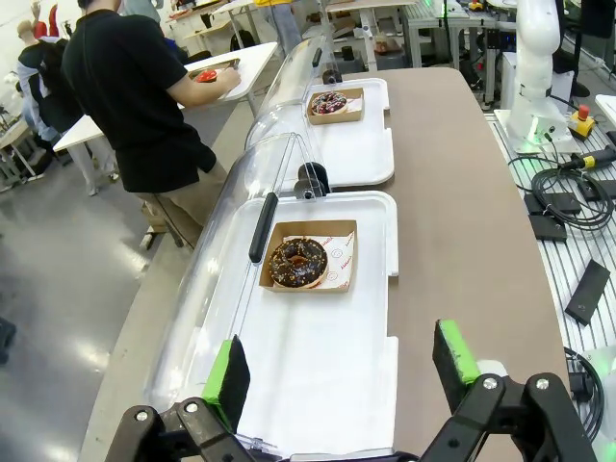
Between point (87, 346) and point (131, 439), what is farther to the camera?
point (87, 346)

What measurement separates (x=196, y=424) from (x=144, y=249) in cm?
220.6

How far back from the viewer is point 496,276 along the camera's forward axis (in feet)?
1.582

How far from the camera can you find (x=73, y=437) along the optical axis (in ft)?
4.195

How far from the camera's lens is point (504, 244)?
51.3 centimetres

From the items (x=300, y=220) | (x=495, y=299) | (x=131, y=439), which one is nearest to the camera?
(x=131, y=439)

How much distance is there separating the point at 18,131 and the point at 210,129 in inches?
93.76

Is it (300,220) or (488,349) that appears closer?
(488,349)

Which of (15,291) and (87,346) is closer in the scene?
(87,346)

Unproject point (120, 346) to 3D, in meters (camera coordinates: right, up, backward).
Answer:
(-0.985, -0.584, -1.604)

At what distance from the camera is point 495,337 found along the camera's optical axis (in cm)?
42.3

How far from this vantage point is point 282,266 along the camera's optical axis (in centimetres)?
54.0

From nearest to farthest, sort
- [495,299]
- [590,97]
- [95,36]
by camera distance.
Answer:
[495,299] → [95,36] → [590,97]

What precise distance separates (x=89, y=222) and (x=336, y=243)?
256.4 centimetres

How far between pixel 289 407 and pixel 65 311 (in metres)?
2.125

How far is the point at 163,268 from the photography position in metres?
1.901

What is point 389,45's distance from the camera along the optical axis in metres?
2.344

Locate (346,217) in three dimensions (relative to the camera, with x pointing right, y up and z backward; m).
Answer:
(0.070, 0.033, -0.611)

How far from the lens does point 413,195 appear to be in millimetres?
626

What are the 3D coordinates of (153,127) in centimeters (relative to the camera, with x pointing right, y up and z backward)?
(-43.9, 30.9, -90.1)

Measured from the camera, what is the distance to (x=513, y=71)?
174.0cm

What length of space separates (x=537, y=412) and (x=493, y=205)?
1.898 feet

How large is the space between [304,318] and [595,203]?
78.0cm
